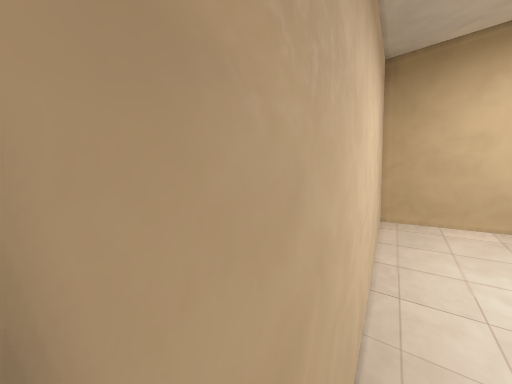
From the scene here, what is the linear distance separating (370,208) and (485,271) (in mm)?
1563

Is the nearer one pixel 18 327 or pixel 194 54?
pixel 18 327

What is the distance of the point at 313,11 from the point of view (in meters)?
0.426

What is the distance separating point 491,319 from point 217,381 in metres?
2.441

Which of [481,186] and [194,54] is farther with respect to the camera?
[481,186]

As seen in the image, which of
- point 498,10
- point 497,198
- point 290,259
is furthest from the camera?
point 497,198

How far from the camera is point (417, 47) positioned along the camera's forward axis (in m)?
2.646

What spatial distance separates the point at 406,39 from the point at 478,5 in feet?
1.974

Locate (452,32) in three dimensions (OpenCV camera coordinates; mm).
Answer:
(2445, -1984, 2345)

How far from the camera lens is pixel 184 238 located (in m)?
0.178

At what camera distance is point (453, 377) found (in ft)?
3.855

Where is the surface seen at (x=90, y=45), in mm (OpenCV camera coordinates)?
(-104, -92, 119)

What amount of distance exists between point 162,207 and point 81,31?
12.3cm

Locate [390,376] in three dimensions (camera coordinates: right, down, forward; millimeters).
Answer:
(866, 1189, 1215)

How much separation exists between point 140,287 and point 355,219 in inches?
42.95

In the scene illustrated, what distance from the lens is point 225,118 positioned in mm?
216

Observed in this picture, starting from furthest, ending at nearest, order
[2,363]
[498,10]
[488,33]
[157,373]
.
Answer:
[488,33]
[498,10]
[157,373]
[2,363]

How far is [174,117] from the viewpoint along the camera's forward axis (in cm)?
16.6

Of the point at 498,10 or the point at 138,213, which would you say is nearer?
the point at 138,213

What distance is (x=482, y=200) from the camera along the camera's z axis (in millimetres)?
2684

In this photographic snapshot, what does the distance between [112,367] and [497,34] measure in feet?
13.949

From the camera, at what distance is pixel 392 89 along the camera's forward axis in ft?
9.727

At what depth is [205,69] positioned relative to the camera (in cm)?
19.1
